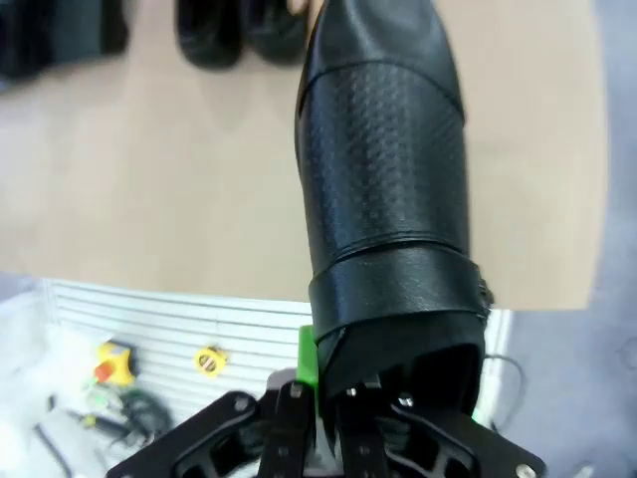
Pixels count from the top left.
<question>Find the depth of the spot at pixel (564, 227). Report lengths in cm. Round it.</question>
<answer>39 cm.</answer>
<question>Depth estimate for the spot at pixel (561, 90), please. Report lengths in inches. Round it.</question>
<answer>14 in.</answer>
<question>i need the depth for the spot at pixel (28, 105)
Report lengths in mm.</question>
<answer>483 mm.</answer>
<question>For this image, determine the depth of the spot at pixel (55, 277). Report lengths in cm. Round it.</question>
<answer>54 cm.</answer>
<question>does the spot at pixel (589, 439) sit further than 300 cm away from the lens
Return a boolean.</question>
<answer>False</answer>
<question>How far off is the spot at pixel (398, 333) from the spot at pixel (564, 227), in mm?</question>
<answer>425 mm.</answer>
